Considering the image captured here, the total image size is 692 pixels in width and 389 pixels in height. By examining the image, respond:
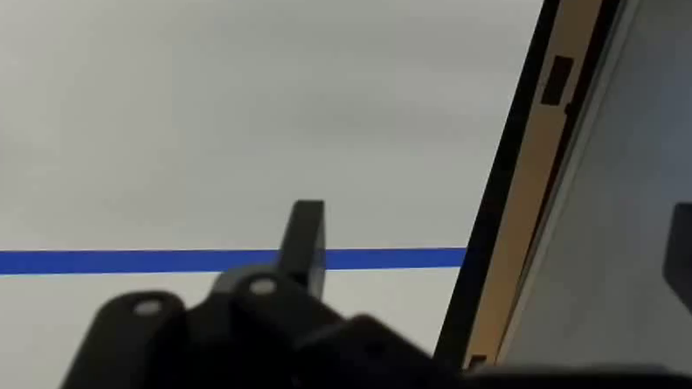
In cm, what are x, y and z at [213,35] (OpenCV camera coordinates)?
(-9.4, -11.4, 45.6)

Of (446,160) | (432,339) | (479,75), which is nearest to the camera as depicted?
(479,75)

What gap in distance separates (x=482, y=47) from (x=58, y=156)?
0.335 meters

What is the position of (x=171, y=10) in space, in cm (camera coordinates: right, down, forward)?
(-12.0, -12.7, 44.1)

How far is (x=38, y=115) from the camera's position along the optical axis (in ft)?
1.517

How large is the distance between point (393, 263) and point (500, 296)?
52.29 inches

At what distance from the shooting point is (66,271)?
1.761ft

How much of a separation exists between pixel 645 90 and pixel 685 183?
0.675 feet

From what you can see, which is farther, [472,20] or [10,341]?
[10,341]

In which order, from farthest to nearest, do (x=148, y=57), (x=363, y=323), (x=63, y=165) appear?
(x=63, y=165) → (x=148, y=57) → (x=363, y=323)

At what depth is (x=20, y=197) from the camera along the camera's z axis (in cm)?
49.3

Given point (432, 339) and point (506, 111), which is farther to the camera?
point (432, 339)

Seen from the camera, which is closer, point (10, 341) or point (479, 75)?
point (479, 75)

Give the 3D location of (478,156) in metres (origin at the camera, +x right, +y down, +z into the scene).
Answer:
(0.118, -0.034, 0.566)

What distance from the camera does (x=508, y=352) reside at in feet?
6.195

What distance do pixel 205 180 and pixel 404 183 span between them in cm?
17.0

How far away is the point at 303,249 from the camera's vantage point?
13.3 cm

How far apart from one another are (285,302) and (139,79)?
0.389m

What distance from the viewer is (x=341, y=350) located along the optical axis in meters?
0.092

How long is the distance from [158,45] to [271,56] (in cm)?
8.0

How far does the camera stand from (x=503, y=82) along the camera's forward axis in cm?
52.9

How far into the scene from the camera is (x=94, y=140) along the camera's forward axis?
1.578 feet

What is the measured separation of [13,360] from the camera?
0.576 m
